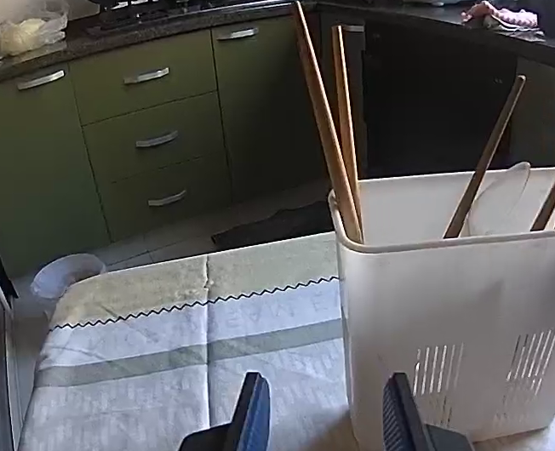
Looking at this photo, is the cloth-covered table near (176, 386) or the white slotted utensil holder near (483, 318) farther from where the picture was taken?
The cloth-covered table.
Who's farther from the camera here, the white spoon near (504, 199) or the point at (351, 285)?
The white spoon near (504, 199).
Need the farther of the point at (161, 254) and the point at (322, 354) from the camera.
The point at (161, 254).
